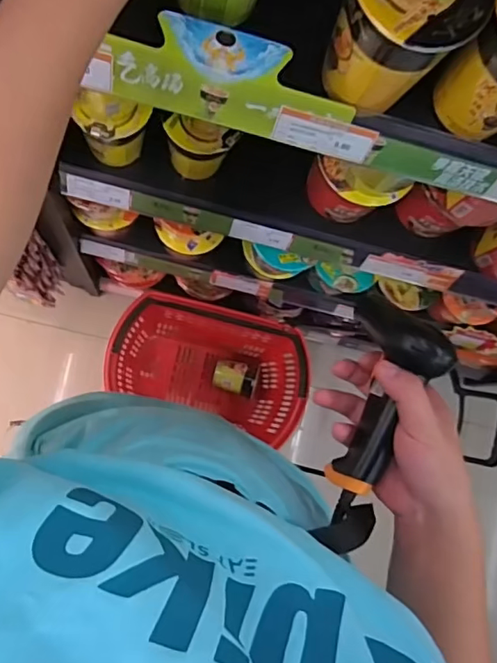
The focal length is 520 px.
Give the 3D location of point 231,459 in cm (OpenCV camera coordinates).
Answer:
(-1.4, 10.5, 42.1)

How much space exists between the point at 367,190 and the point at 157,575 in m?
0.590

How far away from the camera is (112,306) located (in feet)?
4.932

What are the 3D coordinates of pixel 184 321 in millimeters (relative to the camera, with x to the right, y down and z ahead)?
(-168, -24, 1351)

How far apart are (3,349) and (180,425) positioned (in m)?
1.016

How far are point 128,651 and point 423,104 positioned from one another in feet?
1.720

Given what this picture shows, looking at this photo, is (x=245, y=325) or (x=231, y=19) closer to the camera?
(x=231, y=19)

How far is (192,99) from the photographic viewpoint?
1.630 feet

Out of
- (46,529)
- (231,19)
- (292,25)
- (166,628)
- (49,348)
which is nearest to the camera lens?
(166,628)

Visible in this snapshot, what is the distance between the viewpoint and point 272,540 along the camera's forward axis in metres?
0.310

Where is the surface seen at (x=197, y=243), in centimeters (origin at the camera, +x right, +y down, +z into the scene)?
(-9.7, -16.2, 98.5)

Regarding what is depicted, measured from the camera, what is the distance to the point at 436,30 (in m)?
0.399

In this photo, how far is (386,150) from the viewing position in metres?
0.522

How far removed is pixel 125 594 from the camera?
0.729ft

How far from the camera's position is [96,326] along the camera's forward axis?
1.479 metres

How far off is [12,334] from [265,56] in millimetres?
1088

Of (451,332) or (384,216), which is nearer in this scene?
(384,216)

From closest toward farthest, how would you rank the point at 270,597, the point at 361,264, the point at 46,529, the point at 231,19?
1. the point at 46,529
2. the point at 270,597
3. the point at 231,19
4. the point at 361,264

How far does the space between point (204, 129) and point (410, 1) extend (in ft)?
1.086

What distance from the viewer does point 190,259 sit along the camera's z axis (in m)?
1.062

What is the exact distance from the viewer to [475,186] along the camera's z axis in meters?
0.545

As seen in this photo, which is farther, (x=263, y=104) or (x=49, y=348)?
(x=49, y=348)

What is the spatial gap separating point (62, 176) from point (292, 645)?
2.255 ft
